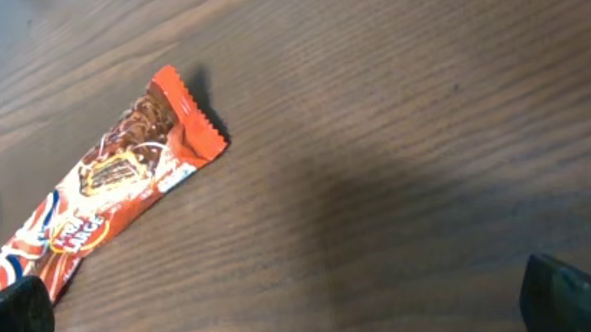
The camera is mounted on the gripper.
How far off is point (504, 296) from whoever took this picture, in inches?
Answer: Maybe 5.3 inches.
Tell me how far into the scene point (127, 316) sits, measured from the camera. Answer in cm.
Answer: Approximately 19.8 centimeters.
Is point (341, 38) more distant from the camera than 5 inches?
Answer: Yes
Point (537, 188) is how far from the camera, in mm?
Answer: The depth is 141 millimeters.
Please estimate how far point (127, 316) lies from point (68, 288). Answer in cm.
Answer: 4.5 centimeters or so.
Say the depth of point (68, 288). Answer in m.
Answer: The depth is 0.222 meters.
